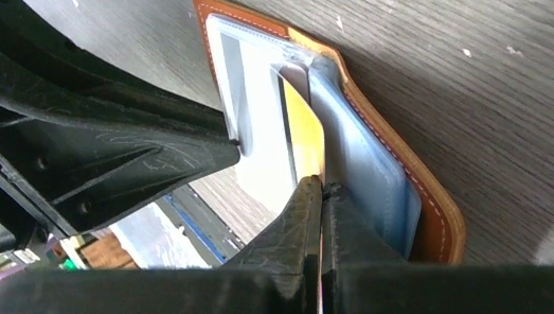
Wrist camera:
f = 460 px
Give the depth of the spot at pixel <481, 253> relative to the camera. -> about 13.8 cm
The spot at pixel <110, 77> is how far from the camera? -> about 20.4 cm
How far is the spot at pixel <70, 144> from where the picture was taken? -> about 19.6 cm
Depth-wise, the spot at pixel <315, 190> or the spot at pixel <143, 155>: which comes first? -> the spot at pixel <315, 190>
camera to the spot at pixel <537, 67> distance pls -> about 9.4 cm
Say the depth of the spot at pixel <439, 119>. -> about 12.5 cm
